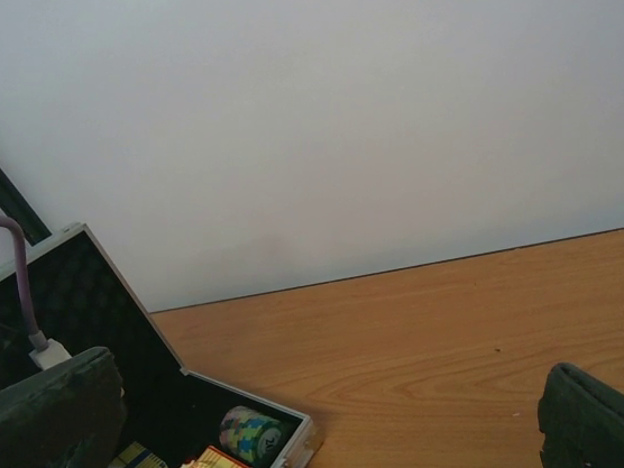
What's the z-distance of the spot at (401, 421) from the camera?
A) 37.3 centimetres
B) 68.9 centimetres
A)
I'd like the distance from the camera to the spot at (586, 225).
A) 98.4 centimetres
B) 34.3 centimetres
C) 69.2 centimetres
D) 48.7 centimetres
D)
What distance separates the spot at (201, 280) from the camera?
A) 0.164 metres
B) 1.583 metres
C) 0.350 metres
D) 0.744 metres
D)
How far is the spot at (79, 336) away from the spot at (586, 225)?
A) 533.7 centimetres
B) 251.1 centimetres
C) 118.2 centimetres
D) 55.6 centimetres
D)
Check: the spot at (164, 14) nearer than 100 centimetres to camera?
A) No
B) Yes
B)
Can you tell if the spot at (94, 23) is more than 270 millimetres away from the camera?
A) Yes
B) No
A)
